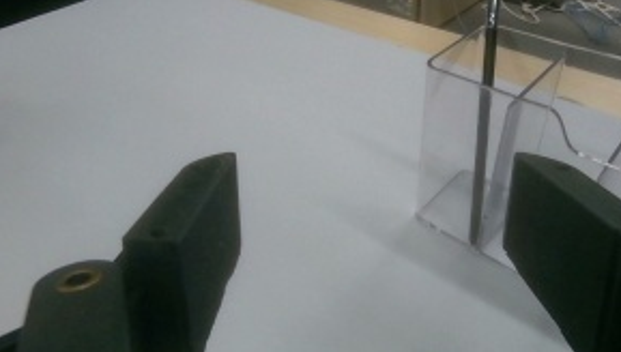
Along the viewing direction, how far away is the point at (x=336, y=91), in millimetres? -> 378 millimetres
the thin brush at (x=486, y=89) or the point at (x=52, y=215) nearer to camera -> the thin brush at (x=486, y=89)
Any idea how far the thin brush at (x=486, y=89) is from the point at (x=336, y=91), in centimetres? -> 19.6 centimetres
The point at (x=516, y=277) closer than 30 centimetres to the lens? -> yes
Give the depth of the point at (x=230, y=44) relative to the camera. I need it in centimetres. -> 46.8 centimetres
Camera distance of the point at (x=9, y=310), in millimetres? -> 244 millimetres
